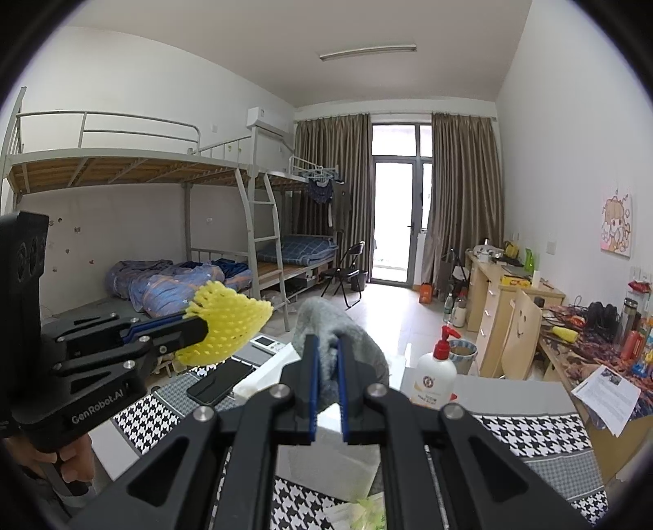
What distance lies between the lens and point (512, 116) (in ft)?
6.281

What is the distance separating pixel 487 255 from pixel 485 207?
1.096m

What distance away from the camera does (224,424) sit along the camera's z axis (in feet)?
0.202

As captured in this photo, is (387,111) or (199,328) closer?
(199,328)

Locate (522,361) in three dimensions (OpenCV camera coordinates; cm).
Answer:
(78.1, 33.6, 73.6)

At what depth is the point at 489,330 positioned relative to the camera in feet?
4.843

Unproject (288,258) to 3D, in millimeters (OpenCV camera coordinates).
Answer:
(-504, -250, 3248)

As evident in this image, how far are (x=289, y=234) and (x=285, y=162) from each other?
1241 millimetres

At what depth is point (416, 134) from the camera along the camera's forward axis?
3.228 m

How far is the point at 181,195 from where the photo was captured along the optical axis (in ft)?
7.360

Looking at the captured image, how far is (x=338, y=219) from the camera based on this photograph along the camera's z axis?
356.5cm

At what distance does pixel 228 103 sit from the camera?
2461 millimetres

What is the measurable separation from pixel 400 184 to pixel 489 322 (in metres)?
2.692

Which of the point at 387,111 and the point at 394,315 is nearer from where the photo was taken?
the point at 394,315

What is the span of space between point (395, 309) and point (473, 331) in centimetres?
98.8

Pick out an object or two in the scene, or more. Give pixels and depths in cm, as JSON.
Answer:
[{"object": "dark phone", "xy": [220, 381], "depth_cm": 47.7}, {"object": "grey sock", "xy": [347, 330], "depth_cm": 12.0}, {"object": "white pump bottle", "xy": [435, 379], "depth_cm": 35.1}]

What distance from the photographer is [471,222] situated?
3.029 m

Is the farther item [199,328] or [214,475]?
[199,328]
